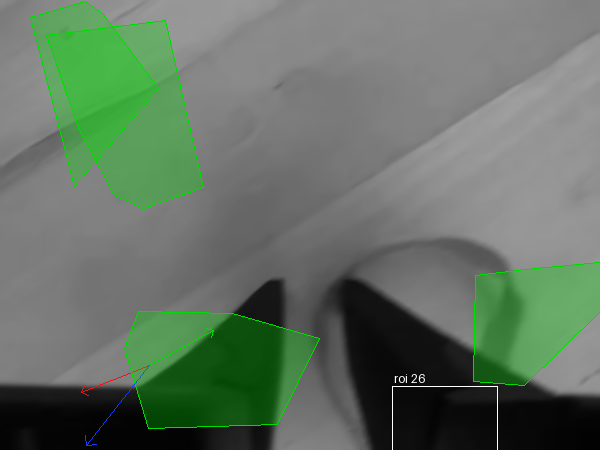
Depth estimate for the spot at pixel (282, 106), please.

roughly 10.2 centimetres

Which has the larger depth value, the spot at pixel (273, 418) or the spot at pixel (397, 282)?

the spot at pixel (397, 282)

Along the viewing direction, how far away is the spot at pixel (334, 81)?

roughly 10.3 centimetres

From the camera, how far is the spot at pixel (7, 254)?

roughly 9.7 centimetres

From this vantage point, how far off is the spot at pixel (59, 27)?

roughly 9.5 centimetres

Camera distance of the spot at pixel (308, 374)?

roughly 10.7 centimetres

